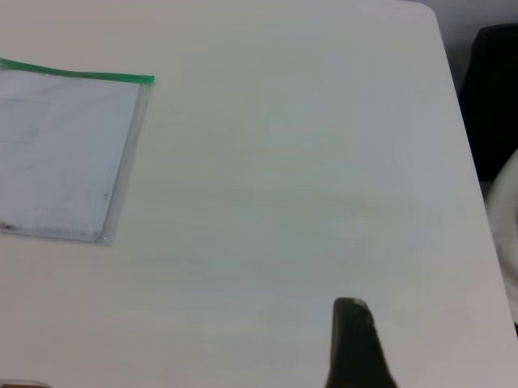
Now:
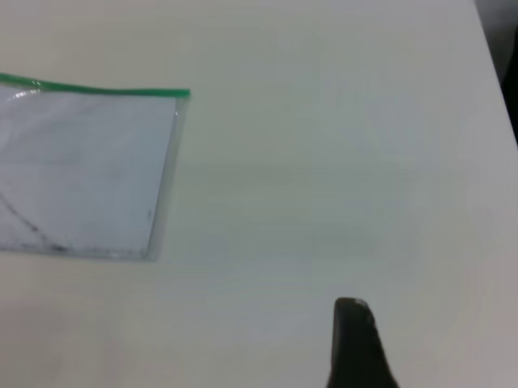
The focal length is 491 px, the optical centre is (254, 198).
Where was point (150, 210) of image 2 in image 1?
[106, 193]
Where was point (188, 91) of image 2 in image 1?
[152, 78]
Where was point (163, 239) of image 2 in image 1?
[119, 222]
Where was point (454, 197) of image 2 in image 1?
[410, 193]
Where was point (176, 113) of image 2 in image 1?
[138, 100]
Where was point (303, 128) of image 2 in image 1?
[266, 121]
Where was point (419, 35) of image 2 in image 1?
[382, 40]
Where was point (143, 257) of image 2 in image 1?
[97, 239]
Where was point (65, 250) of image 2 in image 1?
[13, 229]
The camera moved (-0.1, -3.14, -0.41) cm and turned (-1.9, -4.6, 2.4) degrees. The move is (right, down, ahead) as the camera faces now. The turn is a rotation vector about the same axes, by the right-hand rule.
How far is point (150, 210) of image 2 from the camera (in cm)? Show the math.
Match in image 1: (106, 193)
Lens distortion: small
Without the rotation = (106, 193) rotated by (1.9, 4.6, -2.4) degrees = (148, 182)
Parallax in y = 182 - 210 = -28 px
Pixels from centre = 182 - 198 = -16 px
Depth = (focal length × move down - pixels from centre × move ahead) / parallax = (491 × (-3.14) - (-16) × (-0.41)) / (-28) = (-1541.74 - 6.56) / (-28) = -1548.3 / (-28) = 55.3 cm
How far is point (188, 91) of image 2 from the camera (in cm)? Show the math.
Match in image 1: (152, 78)
Lens distortion: small
Without the rotation = (152, 78) rotated by (1.9, 4.6, -2.4) degrees = (187, 66)
Parallax in y = 66 - 91 = -25 px
Pixels from centre = 66 - 198 = -132 px
Depth = (focal length × move down - pixels from centre × move ahead) / parallax = (491 × (-3.14) - (-132) × (-0.41)) / (-25) = (-1541.74 - 54.12) / (-25) = -1595.86 / (-25) = 63.8 cm
